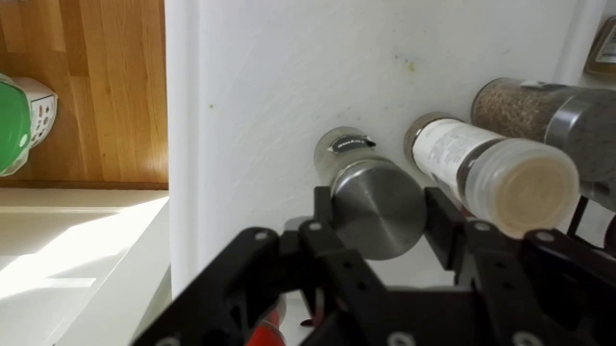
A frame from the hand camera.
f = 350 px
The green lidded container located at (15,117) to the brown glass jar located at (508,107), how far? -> I get 1.184m.
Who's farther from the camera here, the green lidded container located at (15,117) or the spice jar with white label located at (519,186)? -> The green lidded container is the more distant one.
